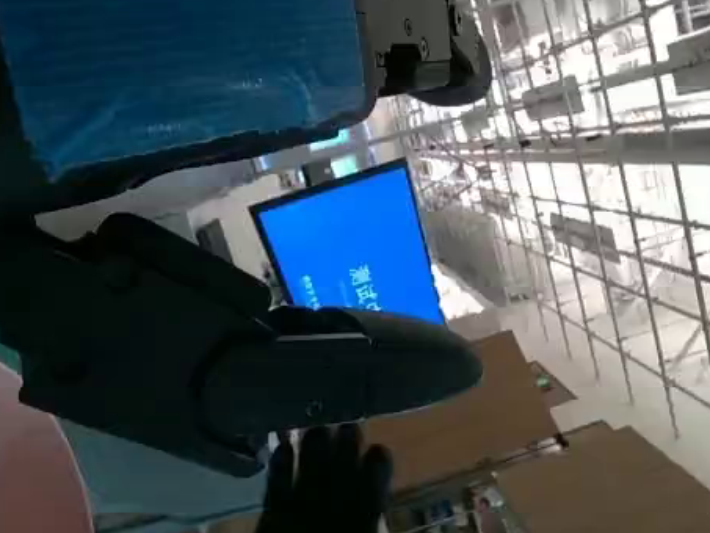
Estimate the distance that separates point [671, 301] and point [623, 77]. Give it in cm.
~146.6cm.
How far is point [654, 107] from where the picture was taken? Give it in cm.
~335.1cm.
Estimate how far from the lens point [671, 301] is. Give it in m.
~3.891m.
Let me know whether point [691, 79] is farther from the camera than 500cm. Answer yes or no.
No.
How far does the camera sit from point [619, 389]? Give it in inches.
~176.3in.
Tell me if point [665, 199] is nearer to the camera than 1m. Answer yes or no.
No.
